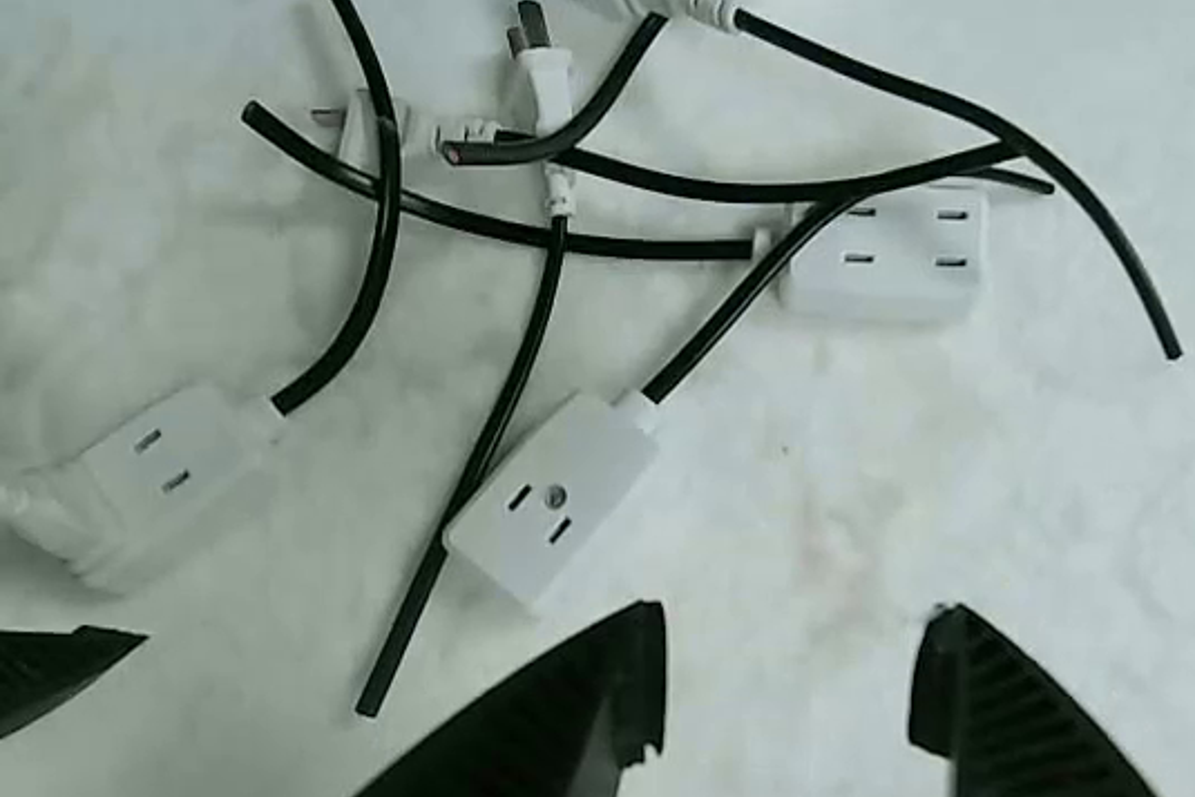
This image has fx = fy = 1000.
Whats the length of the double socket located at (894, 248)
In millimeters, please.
44 mm or so.
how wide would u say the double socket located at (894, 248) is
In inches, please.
Close to 1.2 in.
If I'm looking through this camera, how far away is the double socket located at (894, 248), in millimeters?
It's roughly 238 mm from the lens.
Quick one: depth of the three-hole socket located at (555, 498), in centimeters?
Roughly 22.8 cm.
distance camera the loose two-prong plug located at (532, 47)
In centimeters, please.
Somewhere near 25.1 cm.
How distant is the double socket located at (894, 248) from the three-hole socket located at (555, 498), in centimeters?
I get 9.9 cm.
